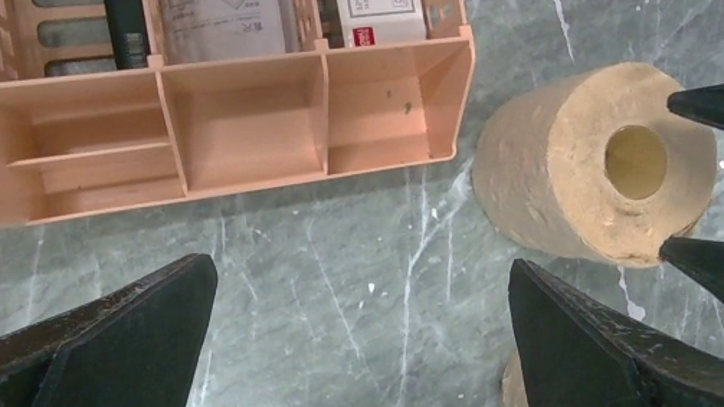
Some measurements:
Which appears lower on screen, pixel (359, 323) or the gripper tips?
Pixel (359, 323).

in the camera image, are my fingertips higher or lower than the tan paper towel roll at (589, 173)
Lower.

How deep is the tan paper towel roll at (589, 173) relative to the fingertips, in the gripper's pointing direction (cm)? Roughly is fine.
13 centimeters.

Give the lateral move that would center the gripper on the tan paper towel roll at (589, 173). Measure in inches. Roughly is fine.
Right by 4 inches.

